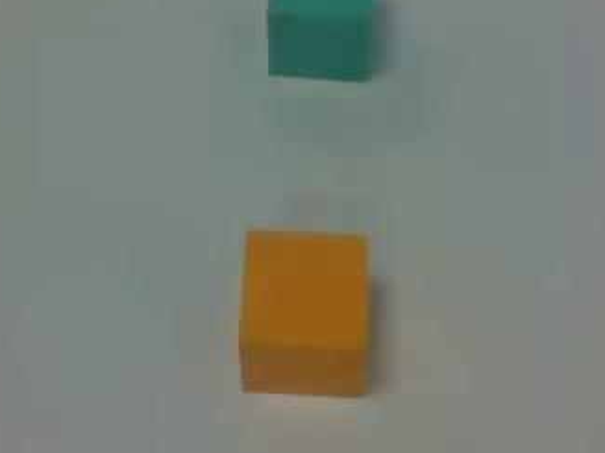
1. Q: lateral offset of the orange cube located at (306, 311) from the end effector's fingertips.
The sideways correction needed to align the end effector with the orange cube located at (306, 311) is 3.3 centimeters right.
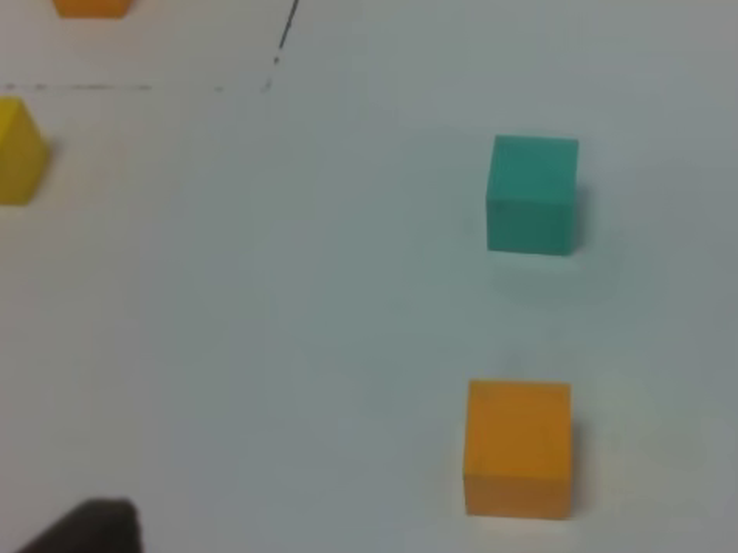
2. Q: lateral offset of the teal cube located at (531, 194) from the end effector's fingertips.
The sideways correction needed to align the end effector with the teal cube located at (531, 194) is 4.8 centimeters right.
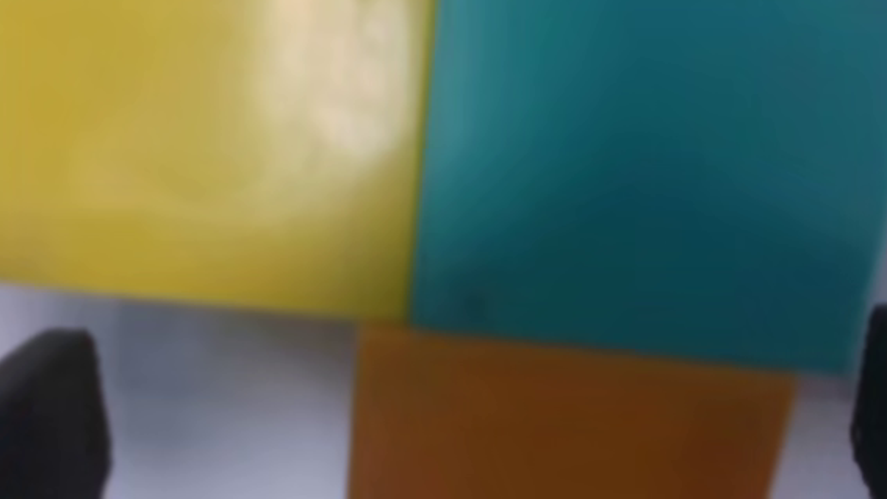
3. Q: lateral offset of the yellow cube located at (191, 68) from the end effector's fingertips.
The sideways correction needed to align the end effector with the yellow cube located at (191, 68) is 2.7 centimeters left.
